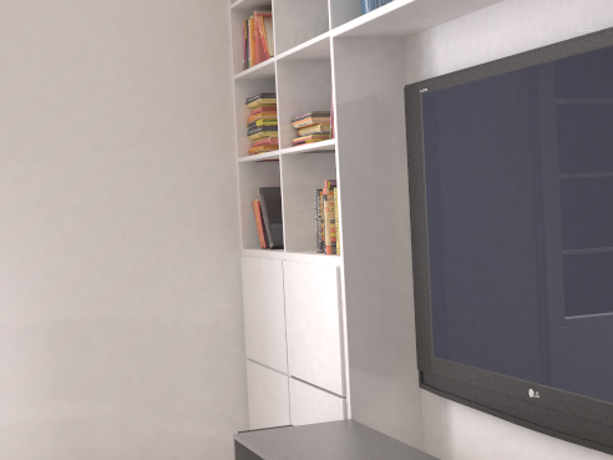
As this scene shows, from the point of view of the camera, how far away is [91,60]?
502cm

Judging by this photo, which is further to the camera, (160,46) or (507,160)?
(160,46)

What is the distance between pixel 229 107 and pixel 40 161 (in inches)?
35.2

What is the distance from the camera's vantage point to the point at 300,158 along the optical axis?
15.2ft

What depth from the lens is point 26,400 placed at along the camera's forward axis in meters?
4.94

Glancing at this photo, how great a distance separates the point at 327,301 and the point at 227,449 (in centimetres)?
142

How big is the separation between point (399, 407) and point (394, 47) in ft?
4.31

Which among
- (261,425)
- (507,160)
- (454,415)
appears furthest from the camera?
(261,425)

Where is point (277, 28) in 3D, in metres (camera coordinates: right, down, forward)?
(-0.12, -0.84, 4.59)

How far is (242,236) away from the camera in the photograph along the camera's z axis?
17.2 ft

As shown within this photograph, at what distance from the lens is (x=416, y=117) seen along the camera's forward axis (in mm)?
3779

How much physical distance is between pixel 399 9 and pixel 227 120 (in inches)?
75.9

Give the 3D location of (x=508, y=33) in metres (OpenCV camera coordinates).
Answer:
(0.61, -0.60, 3.31)

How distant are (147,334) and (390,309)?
59.1 inches

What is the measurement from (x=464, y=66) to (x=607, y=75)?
943mm

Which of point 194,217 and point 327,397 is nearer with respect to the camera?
point 327,397

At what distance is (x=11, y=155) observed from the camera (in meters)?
4.91

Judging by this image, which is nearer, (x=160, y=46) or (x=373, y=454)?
(x=373, y=454)

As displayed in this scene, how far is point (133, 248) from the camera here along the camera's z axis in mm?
5085

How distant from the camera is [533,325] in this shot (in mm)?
3110

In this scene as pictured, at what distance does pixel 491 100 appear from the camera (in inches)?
129

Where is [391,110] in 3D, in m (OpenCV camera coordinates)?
(0.31, -0.44, 4.02)

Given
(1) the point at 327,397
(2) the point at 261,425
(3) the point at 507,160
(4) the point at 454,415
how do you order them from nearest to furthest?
(3) the point at 507,160
(4) the point at 454,415
(1) the point at 327,397
(2) the point at 261,425
